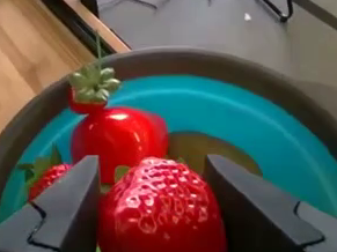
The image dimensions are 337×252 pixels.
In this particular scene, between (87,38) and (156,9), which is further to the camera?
(156,9)

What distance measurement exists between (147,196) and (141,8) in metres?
1.80

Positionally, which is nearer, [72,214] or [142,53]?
[72,214]

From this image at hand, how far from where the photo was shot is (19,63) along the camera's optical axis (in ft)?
1.59

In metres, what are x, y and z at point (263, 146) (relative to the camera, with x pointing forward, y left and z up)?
(0.237, -0.057, -0.012)

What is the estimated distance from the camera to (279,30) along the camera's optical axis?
5.781 ft

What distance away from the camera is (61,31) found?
0.52 m

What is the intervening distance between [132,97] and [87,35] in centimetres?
30.6

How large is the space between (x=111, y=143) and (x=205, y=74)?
78mm

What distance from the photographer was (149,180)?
8.9cm

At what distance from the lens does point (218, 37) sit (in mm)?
1710

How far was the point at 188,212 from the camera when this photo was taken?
0.280ft

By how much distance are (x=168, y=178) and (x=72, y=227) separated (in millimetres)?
30

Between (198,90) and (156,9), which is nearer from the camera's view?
(198,90)

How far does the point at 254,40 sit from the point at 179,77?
5.145 feet

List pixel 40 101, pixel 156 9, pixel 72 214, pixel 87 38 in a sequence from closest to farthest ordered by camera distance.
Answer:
pixel 72 214
pixel 40 101
pixel 87 38
pixel 156 9

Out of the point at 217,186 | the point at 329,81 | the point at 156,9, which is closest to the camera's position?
the point at 217,186

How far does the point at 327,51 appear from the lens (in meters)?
1.71

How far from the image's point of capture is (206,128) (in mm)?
247

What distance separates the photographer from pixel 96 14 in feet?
1.91

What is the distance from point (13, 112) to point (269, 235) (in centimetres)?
43.0

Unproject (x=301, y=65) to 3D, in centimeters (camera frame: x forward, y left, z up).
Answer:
(165.8, -55.9, 26.2)

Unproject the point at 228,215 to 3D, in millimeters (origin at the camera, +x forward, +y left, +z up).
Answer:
(90, -13, -21)
